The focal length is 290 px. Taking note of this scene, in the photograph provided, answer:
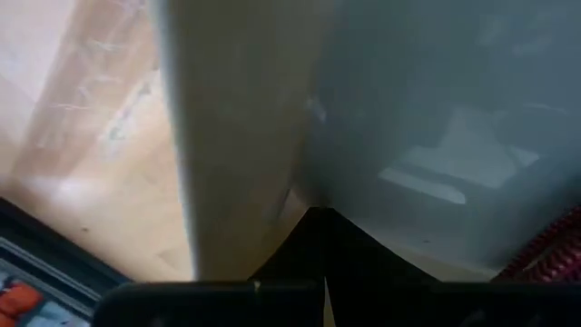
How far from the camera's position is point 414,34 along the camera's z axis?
74 millimetres

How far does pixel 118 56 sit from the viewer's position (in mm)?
108

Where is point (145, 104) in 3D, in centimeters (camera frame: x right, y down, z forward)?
(-5.9, -2.5, 11.8)

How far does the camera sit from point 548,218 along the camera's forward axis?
9.3cm

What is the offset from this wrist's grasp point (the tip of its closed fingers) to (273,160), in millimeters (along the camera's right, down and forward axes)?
(-17, -21, 3)

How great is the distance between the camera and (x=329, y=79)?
0.09 metres

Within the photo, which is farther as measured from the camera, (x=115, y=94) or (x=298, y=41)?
(x=115, y=94)

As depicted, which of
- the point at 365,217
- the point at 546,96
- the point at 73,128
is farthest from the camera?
the point at 73,128

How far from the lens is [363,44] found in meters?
0.08

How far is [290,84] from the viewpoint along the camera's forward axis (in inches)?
3.60

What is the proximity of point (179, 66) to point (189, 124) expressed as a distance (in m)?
0.02

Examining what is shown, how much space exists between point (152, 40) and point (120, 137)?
0.196 feet

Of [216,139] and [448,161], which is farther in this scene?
[216,139]

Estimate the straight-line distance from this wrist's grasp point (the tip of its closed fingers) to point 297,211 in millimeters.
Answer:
17

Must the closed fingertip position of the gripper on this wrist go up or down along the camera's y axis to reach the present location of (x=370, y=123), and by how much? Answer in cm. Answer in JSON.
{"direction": "up", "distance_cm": 3.2}

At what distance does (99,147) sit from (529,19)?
17.3cm

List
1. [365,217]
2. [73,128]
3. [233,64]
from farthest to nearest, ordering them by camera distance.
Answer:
[73,128]
[365,217]
[233,64]

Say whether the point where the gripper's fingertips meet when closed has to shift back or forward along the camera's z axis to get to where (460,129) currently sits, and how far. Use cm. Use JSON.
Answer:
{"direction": "back", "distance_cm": 2.5}

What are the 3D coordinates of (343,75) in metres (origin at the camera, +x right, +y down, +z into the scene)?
(0.015, -0.026, 0.085)

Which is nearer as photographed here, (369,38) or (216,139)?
(369,38)

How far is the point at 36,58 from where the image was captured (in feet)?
0.41

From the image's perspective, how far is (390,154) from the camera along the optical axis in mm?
95

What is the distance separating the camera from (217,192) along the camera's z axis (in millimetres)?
136

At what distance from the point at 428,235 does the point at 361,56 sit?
7.3cm

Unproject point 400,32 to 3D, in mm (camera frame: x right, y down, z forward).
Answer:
(28, -34, 75)

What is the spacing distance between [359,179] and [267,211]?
0.155ft
